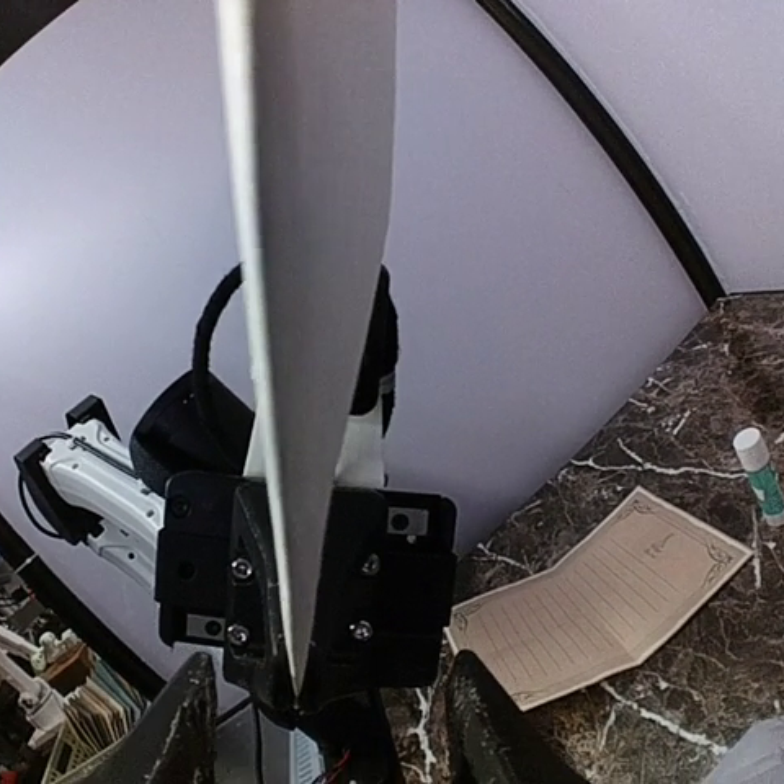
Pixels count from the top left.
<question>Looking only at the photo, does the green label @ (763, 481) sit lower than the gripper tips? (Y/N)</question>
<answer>N</answer>
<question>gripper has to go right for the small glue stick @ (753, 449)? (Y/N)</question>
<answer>Y</answer>
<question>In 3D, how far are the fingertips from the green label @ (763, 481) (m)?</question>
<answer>0.400 m</answer>
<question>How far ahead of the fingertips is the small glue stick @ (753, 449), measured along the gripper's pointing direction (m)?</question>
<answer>0.215 m</answer>
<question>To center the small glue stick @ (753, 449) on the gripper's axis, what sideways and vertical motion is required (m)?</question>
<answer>right by 0.306 m and down by 0.089 m</answer>
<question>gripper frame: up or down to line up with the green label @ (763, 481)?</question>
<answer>down</answer>
